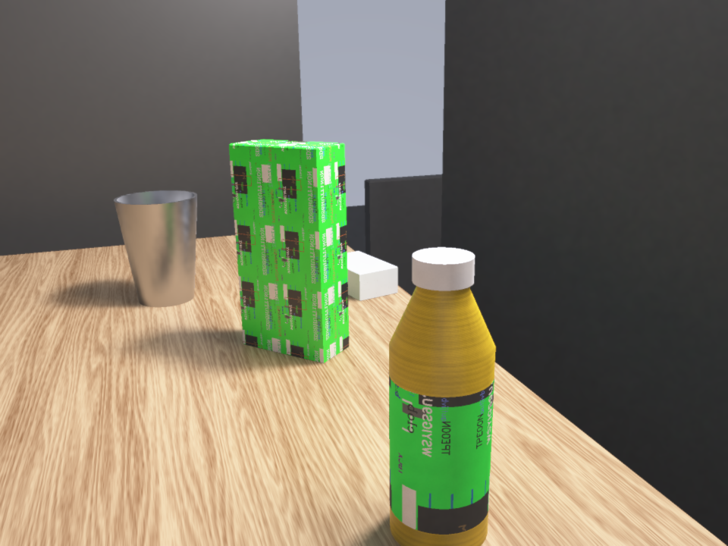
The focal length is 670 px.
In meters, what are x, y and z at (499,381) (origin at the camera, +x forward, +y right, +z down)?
(0.538, 0.108, 0.087)

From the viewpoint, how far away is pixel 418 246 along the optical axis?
1.964 m

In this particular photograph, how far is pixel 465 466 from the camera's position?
0.331m

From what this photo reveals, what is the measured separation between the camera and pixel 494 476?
0.414m

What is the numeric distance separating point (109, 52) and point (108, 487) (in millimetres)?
856

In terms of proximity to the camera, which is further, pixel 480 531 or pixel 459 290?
pixel 480 531

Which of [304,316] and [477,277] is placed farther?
[477,277]

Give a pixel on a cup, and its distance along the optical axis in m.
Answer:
(160, 244), 0.696 m

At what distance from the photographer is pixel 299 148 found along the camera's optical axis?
532mm

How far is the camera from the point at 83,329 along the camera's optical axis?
66.4 centimetres

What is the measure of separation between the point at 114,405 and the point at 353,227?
428.0 centimetres

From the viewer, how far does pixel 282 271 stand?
57.3 cm

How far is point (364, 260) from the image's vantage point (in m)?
0.772

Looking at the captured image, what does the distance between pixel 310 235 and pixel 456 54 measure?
60.4 cm

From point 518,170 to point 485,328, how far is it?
613 mm

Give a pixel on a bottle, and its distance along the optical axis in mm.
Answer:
(440,407), 320 mm

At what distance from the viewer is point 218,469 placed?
16.79 inches

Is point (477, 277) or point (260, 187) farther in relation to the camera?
point (477, 277)

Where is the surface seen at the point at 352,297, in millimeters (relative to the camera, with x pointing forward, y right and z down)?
(743, -13, 27)
